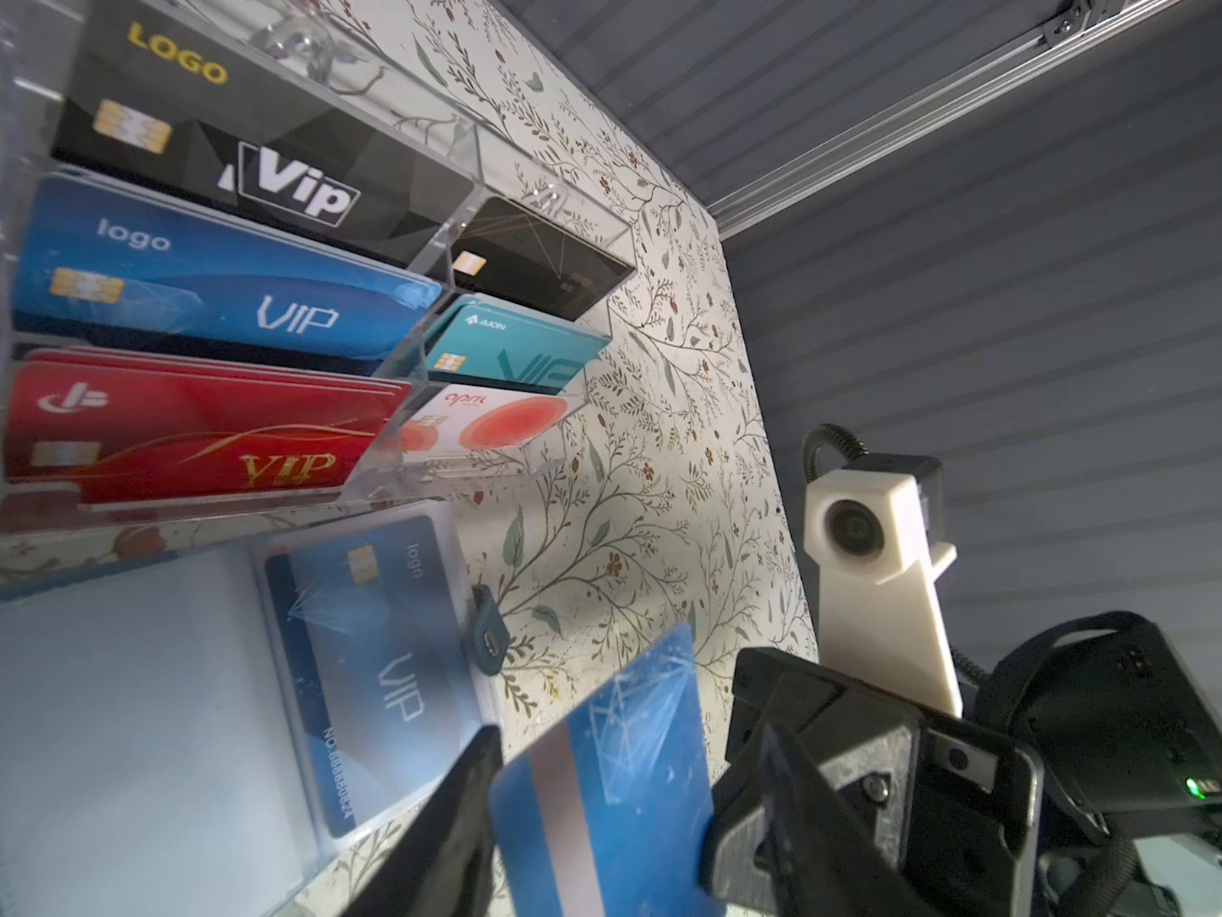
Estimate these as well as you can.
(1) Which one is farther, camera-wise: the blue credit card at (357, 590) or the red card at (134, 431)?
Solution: blue credit card
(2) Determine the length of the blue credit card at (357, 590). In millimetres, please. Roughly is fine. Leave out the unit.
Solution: 87
